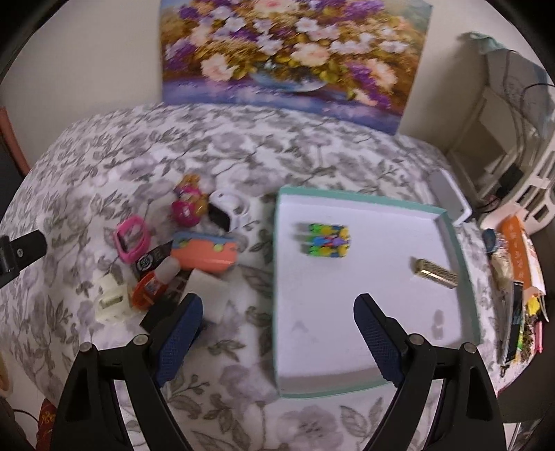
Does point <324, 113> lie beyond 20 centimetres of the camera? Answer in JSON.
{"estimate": true}
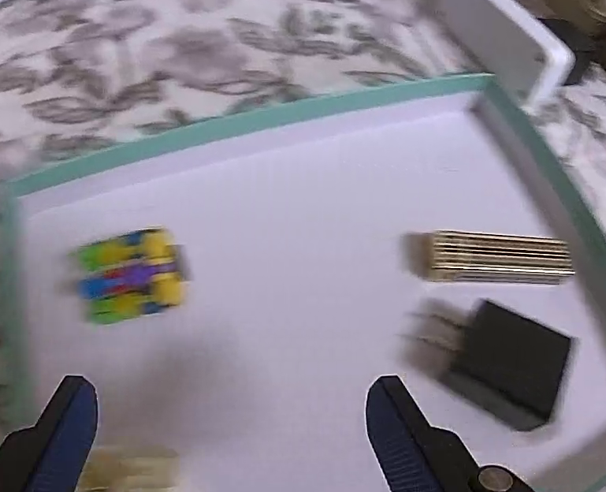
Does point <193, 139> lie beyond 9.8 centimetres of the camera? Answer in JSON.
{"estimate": true}
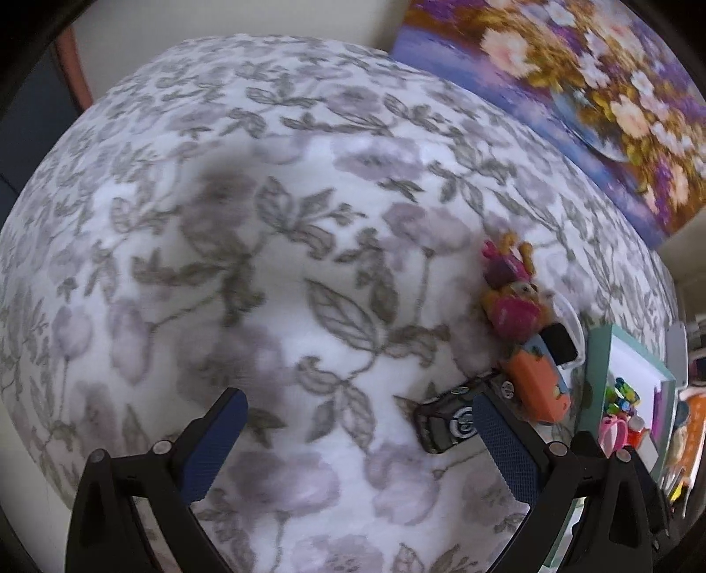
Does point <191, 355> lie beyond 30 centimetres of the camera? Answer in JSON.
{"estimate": false}
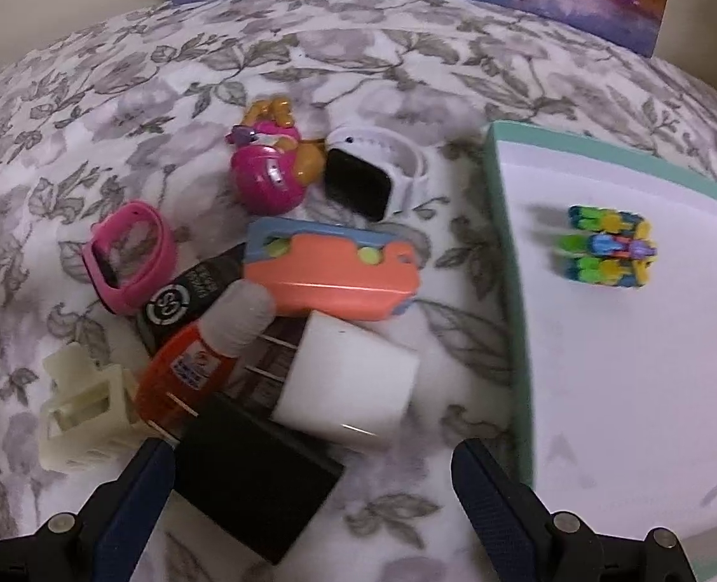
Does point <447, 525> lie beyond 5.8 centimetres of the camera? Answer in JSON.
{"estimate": true}
